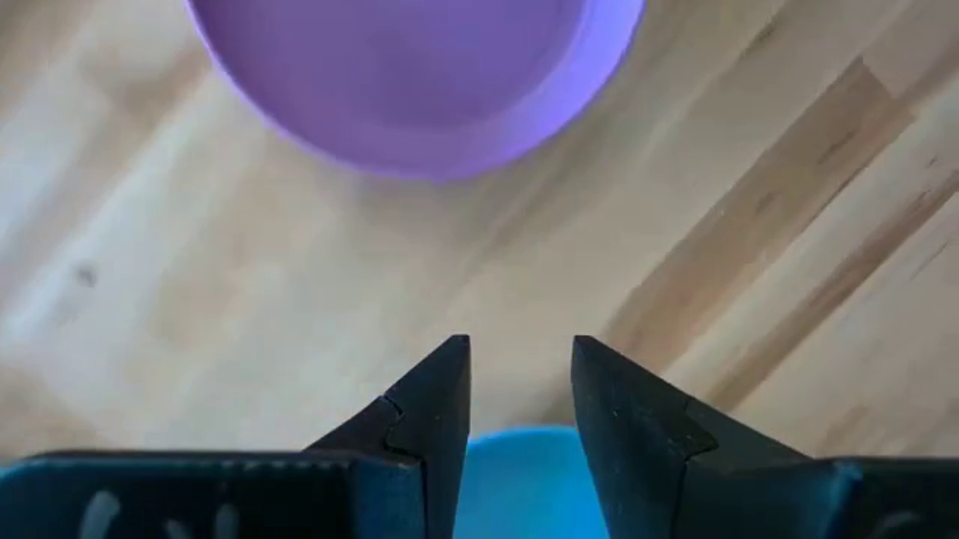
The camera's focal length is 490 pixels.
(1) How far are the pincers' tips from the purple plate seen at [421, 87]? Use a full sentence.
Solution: Right now, the purple plate seen at [421, 87] is 163 mm from the gripper tips.
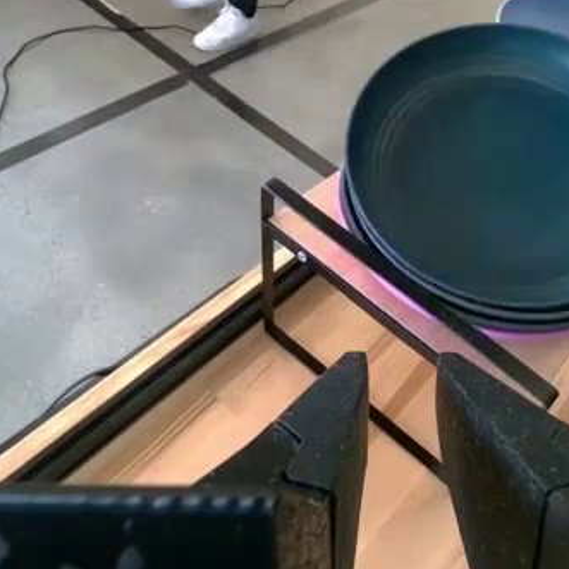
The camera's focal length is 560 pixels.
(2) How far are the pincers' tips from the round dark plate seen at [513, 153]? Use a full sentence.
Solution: Right now, the round dark plate seen at [513, 153] is 295 mm from the gripper tips.
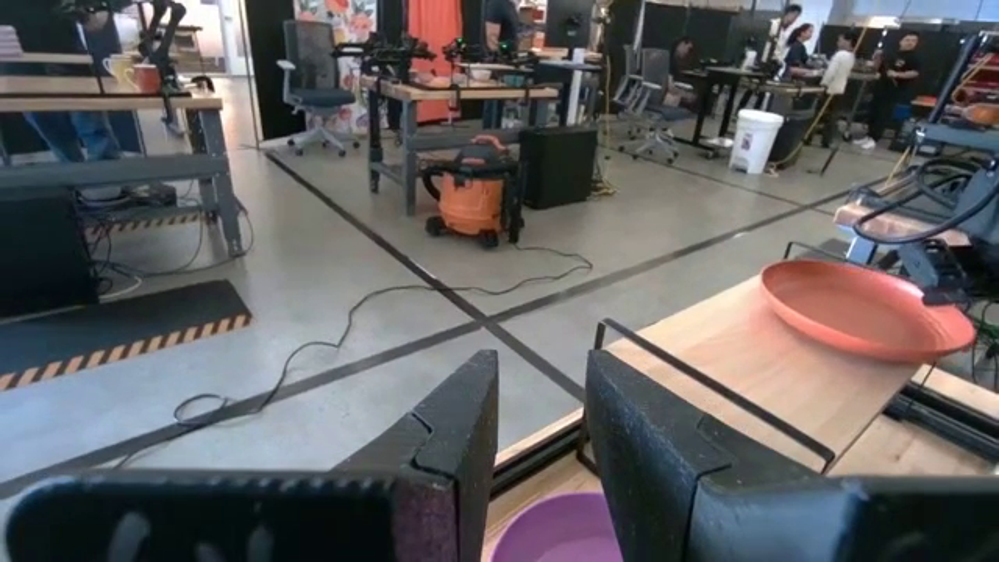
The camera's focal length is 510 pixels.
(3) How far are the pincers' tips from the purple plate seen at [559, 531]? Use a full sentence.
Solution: Right now, the purple plate seen at [559, 531] is 404 mm from the gripper tips.
